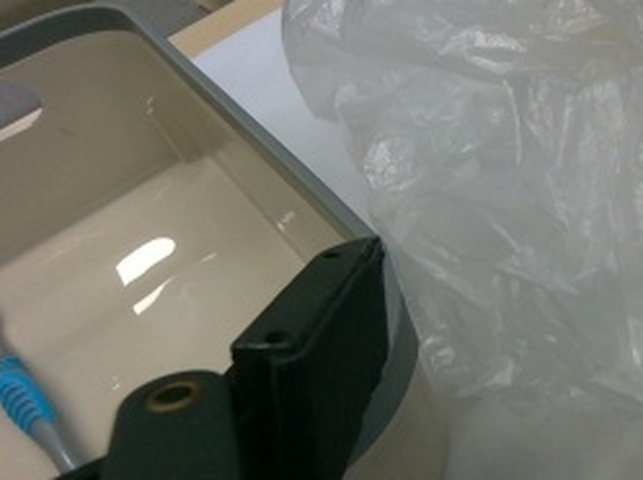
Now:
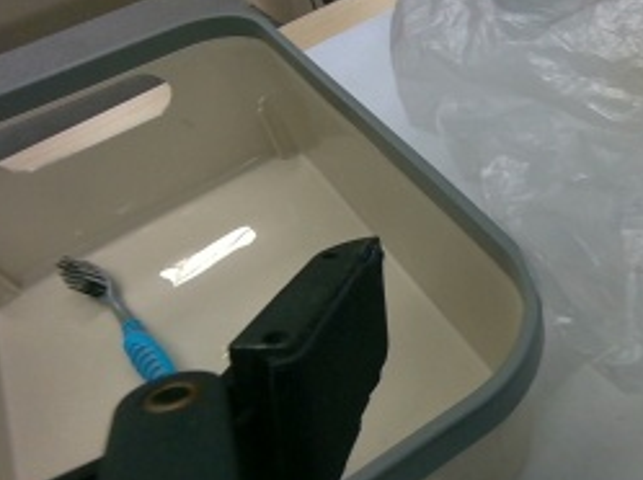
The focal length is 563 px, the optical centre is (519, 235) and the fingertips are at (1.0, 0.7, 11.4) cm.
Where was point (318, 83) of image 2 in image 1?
[188, 78]
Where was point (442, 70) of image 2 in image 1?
[329, 49]
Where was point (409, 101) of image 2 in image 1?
[307, 90]
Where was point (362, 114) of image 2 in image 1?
[232, 111]
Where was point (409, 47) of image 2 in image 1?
[293, 29]
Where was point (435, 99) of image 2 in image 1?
[333, 83]
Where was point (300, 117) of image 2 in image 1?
[196, 116]
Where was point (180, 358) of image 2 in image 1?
[62, 396]
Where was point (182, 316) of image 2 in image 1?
[68, 349]
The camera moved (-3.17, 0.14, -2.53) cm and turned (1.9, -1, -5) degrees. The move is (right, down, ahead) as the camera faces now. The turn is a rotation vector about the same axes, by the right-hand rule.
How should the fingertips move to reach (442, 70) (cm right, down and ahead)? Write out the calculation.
Same point in image 1: (329, 49)
Lens distortion: small
Without the rotation = (329, 49) rotated by (-1.9, 1, 5) degrees = (358, 55)
Shift in x = 358 − 442 = -84 px
Pixels from centre = 358 − 519 = -161 px
Depth = (focal length × move right − pixels from centre × move ahead) ÷ shift = (563 × (-3.17) − (-161) × (-2.53)) ÷ (-84) = (-1784.71 − 407.33) ÷ (-84) = -2192.04 ÷ (-84) = 26.1 cm
Right of the camera = (x − centre x) × depth ÷ focal length = (442 − 519) × 26.1 ÷ 563 = -3.6 cm
Down from the camera = (y − centre y) × depth ÷ focal length = (70 − 235) × 26.1 ÷ 563 = -7.6 cm
From the fingertips = (right, down, depth) − fingertips = (-3.6, -7.6, 26.1) − (1.0, 0.7, 11.4) = (-4.6, -8.3, 14.7) cm
Between the fingers? no
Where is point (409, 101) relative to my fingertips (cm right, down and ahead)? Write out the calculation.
Same point in image 1: (307, 90)
Lens distortion: small
Without the rotation = (307, 90) rotated by (-1.9, 1, 5) degrees = (332, 93)
Shift in x = 332 − 409 = -77 px
Pixels from centre = 332 − 519 = -187 px
Depth = (focal length × move right − pixels from centre × move ahead) ÷ shift = (563 × (-3.17) − (-187) × (-2.53)) ÷ (-77) = (-1784.71 − 473.11) ÷ (-77) = -2257.82 ÷ (-77) = 29.3 cm
Right of the camera = (x − centre x) × depth ÷ focal length = (409 − 519) × 29.3 ÷ 563 = -5.7 cm
Down from the camera = (y − centre y) × depth ÷ focal length = (101 − 235) × 29.3 ÷ 563 = -7.0 cm
From the fingertips = (right, down, depth) − fingertips = (-5.7, -7.0, 29.3) − (1.0, 0.7, 11.4) = (-6.7, -7.7, 17.9) cm
Between the fingers? no
